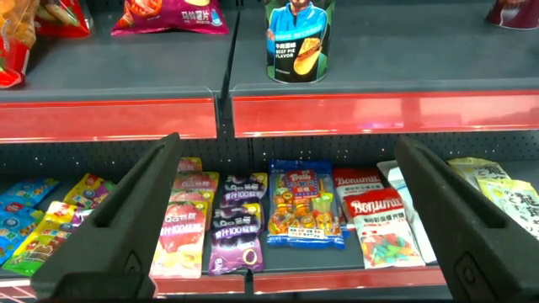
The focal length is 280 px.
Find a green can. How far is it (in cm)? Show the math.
Location: (300, 42)
Endpoints: (266, 41), (328, 41)
Size in pixels = 328 − 266 = 62 px
Actual size ≈ 5.8 cm
Distance from the camera = focal length × actual size ÷ size in pixels = 280 × 5.8 ÷ 62 = 26.2 cm
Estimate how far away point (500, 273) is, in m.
0.07
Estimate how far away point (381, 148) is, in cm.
72.2
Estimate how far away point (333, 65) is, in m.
0.31
